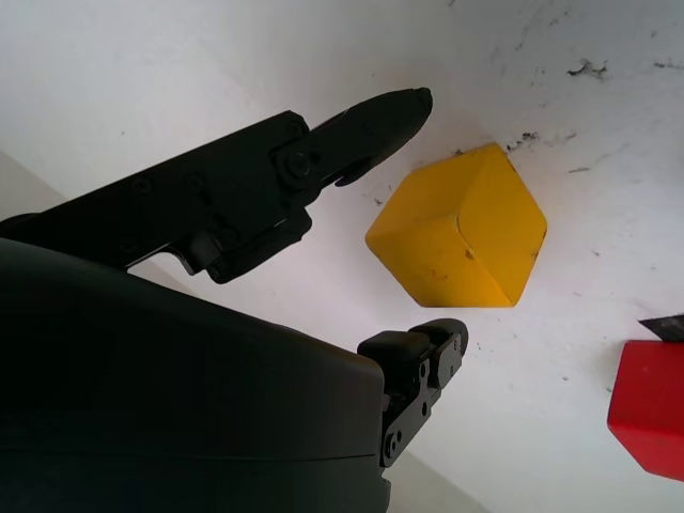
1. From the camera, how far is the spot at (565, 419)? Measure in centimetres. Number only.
31.4
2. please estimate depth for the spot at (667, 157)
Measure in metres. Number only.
0.134
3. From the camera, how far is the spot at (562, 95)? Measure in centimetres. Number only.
13.7
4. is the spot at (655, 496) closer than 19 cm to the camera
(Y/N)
N.
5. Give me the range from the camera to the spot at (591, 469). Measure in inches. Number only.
14.4
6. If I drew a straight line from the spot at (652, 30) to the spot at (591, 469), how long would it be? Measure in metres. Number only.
0.378
